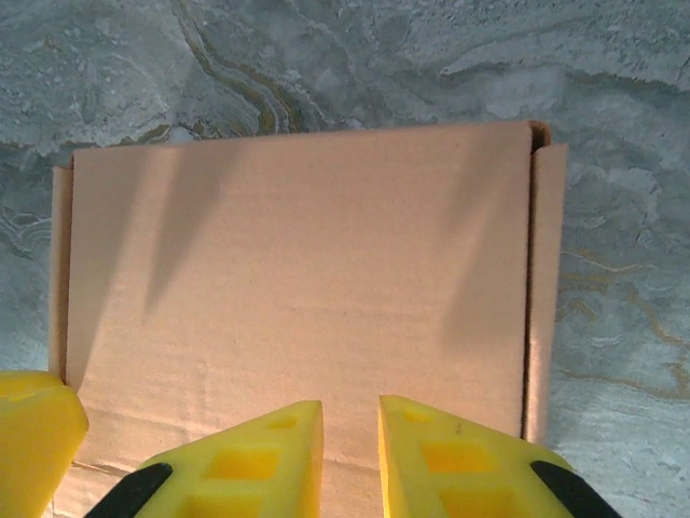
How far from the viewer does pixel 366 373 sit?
10.3 cm

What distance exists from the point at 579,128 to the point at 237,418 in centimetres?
13.3

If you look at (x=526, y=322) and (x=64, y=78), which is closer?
(x=526, y=322)

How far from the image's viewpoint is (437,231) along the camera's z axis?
98mm

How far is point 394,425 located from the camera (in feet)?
0.25

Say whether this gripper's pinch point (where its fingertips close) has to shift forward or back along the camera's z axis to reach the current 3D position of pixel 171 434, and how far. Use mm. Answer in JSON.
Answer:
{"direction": "forward", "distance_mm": 27}

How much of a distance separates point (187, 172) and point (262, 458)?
8.4 centimetres

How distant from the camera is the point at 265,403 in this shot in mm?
111

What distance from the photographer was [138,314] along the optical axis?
12.6cm

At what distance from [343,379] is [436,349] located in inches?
0.96

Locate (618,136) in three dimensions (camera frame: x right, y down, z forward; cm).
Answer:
(8.2, -3.7, 12.6)

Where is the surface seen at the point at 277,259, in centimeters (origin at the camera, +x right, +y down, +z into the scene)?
(-1.8, 0.0, 11.1)

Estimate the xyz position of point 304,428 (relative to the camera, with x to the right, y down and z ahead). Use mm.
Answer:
(-8, 31, 76)

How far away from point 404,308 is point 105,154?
0.11m

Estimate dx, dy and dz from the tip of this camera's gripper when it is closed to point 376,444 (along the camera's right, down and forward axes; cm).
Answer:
(0.6, 1.0, 0.9)

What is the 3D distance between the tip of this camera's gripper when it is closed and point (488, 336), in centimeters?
3.6

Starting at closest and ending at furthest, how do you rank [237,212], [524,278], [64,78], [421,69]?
[524,278] → [237,212] → [421,69] → [64,78]

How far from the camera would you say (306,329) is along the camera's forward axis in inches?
4.25

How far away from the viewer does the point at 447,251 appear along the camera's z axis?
0.10 metres

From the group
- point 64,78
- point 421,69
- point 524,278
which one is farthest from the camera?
point 64,78

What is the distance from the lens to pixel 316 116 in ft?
0.52

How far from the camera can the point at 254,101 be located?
0.17 metres

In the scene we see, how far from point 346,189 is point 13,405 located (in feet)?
0.32

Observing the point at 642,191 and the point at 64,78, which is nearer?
the point at 642,191

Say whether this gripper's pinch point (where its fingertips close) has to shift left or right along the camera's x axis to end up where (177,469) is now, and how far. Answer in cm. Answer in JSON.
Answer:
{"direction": "left", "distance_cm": 2.7}

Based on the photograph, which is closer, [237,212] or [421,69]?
[237,212]

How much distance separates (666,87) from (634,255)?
0.164 ft
